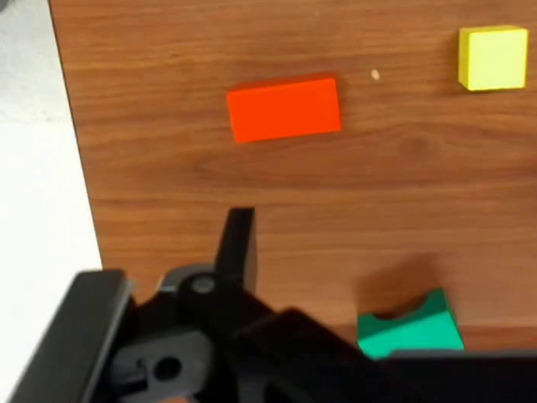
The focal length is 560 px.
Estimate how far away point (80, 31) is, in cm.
33.9
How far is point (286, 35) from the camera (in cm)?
32.8
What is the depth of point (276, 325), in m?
0.09
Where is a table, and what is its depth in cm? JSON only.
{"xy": [286, 1], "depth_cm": 32.1}
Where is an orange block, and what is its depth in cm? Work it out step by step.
Location: (286, 109)
Endpoints: (229, 116), (340, 101)
Size in pixels = √((340 - 229)² + (116 - 101)²) = 112 px
Real size ≈ 6.0 cm
Depth = focal length × real size / size in pixels = 560 × 6.0 / 112 = 30.0 cm
